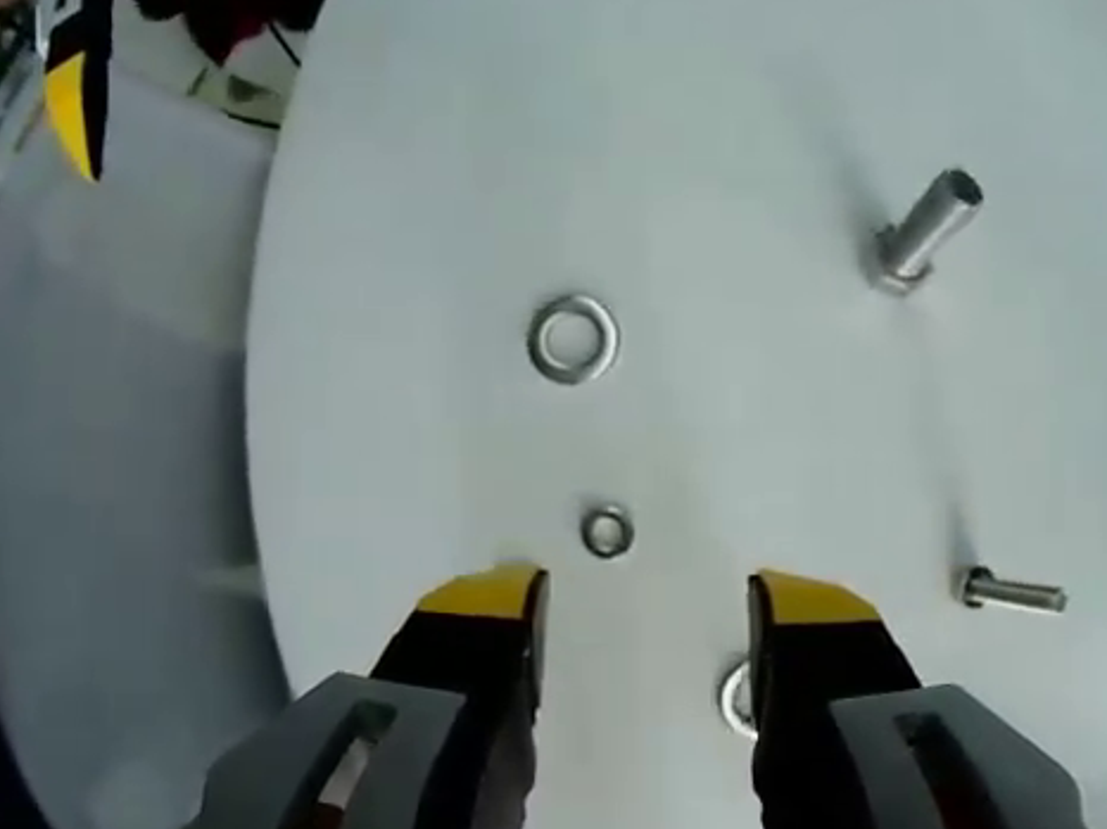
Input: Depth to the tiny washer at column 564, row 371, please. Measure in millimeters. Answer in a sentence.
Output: The z-distance from the camera to the tiny washer at column 564, row 371 is 190 millimeters.
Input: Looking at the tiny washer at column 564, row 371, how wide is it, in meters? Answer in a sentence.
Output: Measured across, the tiny washer at column 564, row 371 comes to 0.035 meters.
